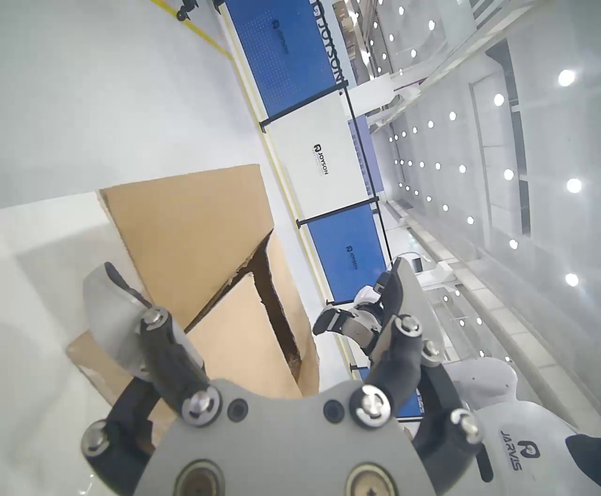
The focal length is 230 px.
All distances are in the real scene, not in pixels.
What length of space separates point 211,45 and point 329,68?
1.305 meters

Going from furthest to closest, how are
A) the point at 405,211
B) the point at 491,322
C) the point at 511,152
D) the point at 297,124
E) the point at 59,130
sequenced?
the point at 405,211 > the point at 491,322 > the point at 511,152 > the point at 297,124 > the point at 59,130

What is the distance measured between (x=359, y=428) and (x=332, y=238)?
3307 mm

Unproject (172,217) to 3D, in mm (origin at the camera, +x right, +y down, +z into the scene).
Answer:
(-92, -28, 178)

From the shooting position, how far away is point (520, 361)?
384.0 cm

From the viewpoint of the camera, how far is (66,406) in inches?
8.25

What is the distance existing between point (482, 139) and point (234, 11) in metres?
4.974

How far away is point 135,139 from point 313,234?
2.542 metres

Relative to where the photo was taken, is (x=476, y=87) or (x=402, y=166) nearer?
(x=476, y=87)

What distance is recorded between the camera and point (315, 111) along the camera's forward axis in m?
2.716

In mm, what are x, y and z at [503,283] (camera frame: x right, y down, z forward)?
(4726, 696, 4654)

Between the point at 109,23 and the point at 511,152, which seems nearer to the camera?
the point at 109,23

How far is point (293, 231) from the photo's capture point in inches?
124.99

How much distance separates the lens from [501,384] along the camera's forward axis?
1.570ft

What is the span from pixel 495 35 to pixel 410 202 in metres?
4.061

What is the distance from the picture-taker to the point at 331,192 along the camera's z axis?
3.027m

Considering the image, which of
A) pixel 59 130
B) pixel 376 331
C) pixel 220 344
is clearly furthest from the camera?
pixel 59 130

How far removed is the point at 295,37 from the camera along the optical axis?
8.100 feet

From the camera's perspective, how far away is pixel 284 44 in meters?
2.524

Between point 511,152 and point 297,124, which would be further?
point 511,152

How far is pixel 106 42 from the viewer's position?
103.6 centimetres

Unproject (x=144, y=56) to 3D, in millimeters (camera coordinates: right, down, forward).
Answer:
(-870, -1197, 1274)

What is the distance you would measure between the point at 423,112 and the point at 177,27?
245.28 inches
